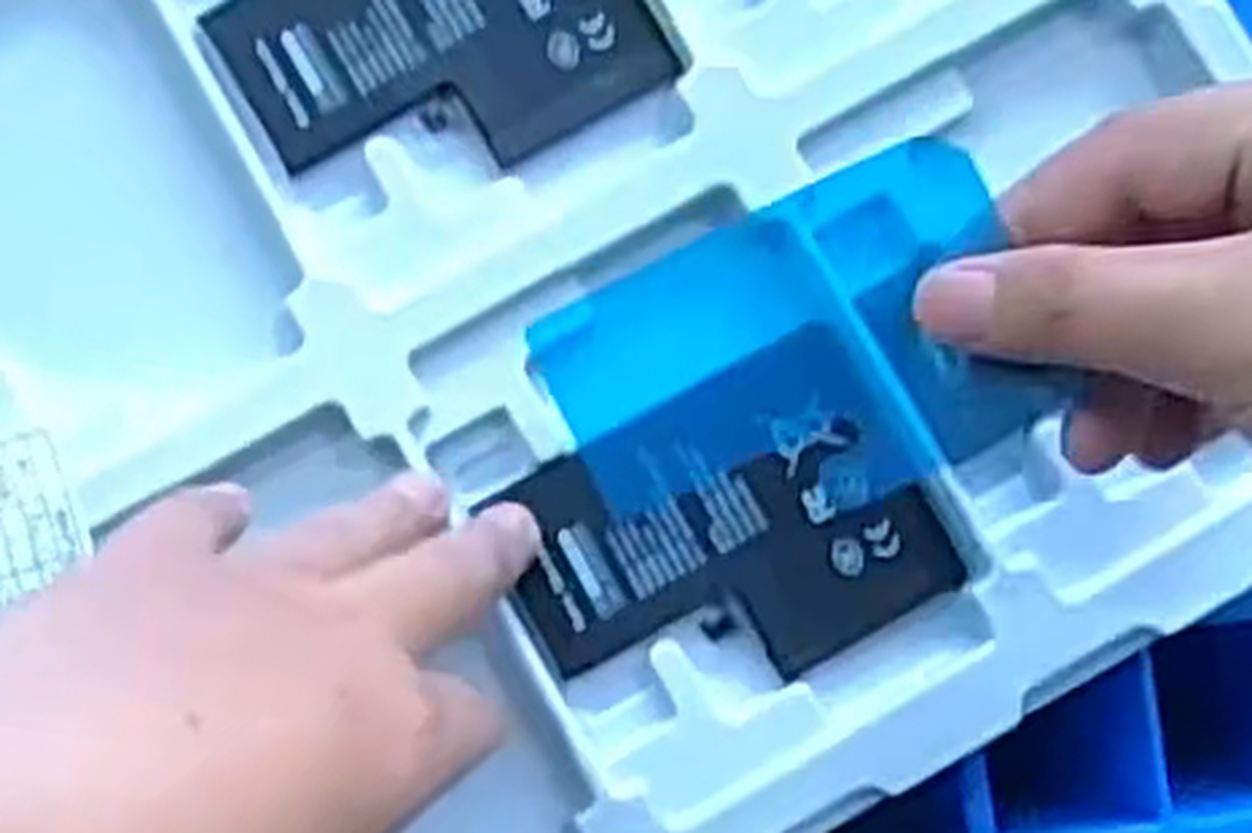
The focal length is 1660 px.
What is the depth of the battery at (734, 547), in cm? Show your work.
Endpoints: (512, 593), (967, 568)
Actual size ≈ 10.1 cm
Size in the image = √((967 − 512)² + (593 − 568)²) = 456 px
Distance = focal length × actual size ÷ size in the image = 1660 × 10.1 ÷ 456 = 36.8 cm
